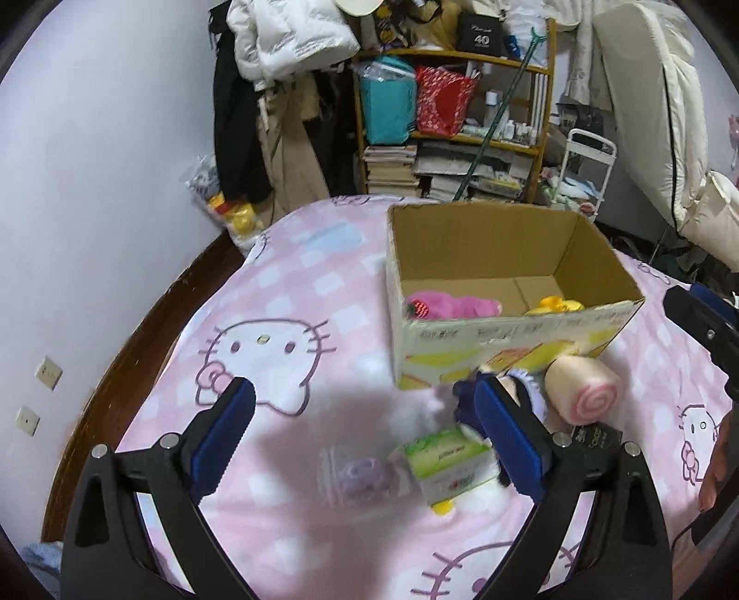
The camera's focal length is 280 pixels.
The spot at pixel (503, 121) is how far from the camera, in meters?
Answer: The spot at pixel (503, 121) sits about 0.828 meters away.
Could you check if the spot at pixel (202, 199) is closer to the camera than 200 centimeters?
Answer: yes
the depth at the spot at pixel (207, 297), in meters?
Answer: Depth: 1.103 meters.
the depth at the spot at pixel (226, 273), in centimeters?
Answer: About 118.1 centimeters.
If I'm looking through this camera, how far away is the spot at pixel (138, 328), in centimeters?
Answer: Approximately 82.2 centimeters.
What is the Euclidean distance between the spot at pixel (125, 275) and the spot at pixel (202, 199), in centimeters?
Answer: I get 39.9 centimeters.
